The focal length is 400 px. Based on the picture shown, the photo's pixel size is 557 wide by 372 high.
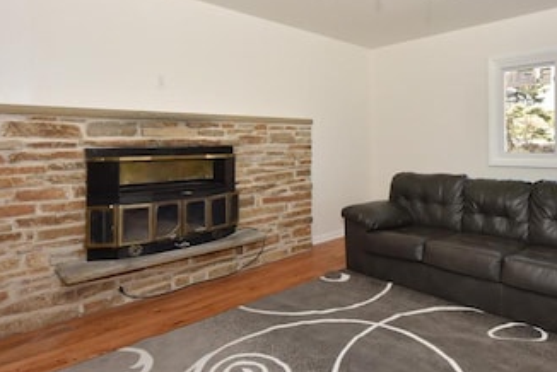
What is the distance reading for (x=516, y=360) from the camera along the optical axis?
2095 millimetres

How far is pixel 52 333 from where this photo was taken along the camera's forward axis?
3.14m

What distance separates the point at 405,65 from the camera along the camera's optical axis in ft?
15.2

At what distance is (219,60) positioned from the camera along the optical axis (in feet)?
12.8

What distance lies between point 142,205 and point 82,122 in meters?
0.74

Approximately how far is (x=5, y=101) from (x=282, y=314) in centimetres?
235

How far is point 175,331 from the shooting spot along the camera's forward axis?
2926mm

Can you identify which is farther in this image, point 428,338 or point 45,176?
point 45,176

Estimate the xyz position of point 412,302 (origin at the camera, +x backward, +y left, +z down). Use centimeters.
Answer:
(-296, -105, 87)

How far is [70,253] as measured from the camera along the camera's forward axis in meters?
3.30

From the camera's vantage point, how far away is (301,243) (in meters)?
4.57

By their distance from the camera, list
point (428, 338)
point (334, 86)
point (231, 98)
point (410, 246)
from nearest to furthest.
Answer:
point (428, 338) < point (410, 246) < point (231, 98) < point (334, 86)

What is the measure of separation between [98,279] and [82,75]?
4.91 ft

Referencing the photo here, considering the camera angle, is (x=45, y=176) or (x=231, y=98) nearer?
(x=45, y=176)

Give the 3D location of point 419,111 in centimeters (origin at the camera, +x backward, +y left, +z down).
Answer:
(-452, -176, -91)

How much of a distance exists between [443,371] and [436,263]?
96 centimetres

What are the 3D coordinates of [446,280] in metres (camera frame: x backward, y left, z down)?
(-2.91, -1.31, 0.71)

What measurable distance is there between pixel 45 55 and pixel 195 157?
1269 mm

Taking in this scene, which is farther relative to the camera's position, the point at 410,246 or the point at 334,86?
the point at 334,86

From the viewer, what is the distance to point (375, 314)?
2.83 metres

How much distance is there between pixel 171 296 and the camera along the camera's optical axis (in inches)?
143

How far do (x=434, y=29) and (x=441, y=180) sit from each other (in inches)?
70.2

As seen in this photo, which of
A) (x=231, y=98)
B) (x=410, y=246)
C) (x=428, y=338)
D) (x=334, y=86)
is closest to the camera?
(x=428, y=338)
